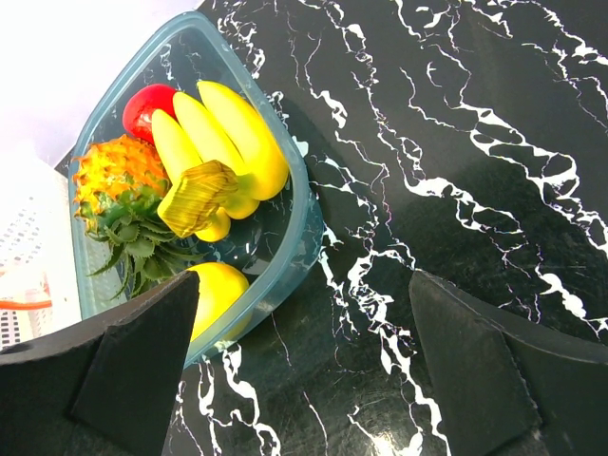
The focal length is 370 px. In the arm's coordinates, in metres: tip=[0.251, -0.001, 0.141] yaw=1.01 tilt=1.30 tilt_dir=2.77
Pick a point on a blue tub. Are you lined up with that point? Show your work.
Blue tub: at (306, 228)
Spot straight below the gripper: (413, 319)
Error right in the image ≈ -0.040 m
Error up in the image ≈ 0.053 m
Image right, in the arm's axes = (cos(yaw), sin(yaw)) = (cos(1.01), sin(1.01)) = (0.532, 0.847)
Image up, in the arm's axes = (-sin(yaw), cos(yaw)) = (-0.847, 0.532)
Move = error right × image right + error up × image up = -0.040 × (0.532, 0.847) + 0.053 × (-0.847, 0.532) = (-0.066, -0.006) m
Goal = tip + move = (0.251, -0.001) + (-0.066, -0.006) = (0.185, -0.007) m
Length of the move = √((-0.066)² + (-0.006)²) = 0.066 m
Lined up (within 0.02 m)? 0.066 ≥ 0.02, so no
